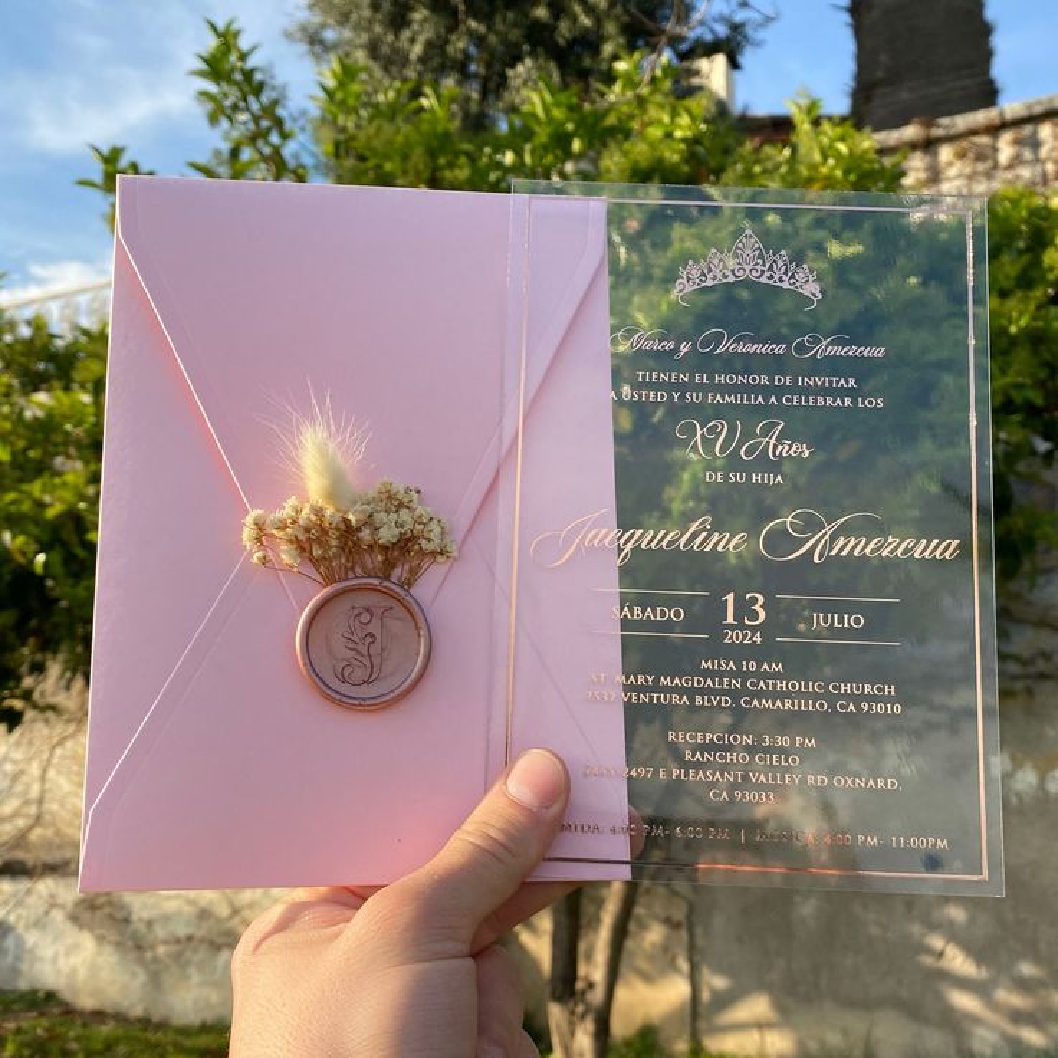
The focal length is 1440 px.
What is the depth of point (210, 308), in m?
0.377
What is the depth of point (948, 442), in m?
0.375
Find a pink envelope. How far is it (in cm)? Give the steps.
Pixel: (437, 424)
Opposite edges: (293, 884), (385, 189)
Size in the image = √((385 − 293)² + (884 − 189)²) = 701 px
True size ≈ 18.2 cm
Distance from the camera = focal length × true size ÷ size in the image = 1440 × 18.2 ÷ 701 = 37.4 cm
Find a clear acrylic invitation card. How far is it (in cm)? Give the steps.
Pixel: (759, 544)
Opposite edges: (736, 193), (782, 883)
Size in the image = √((782 − 736)² + (883 − 193)²) = 692 px
True size ≈ 17.8 cm
Distance from the camera = focal length × true size ÷ size in the image = 1440 × 17.8 ÷ 692 = 37.0 cm
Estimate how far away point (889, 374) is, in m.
0.377
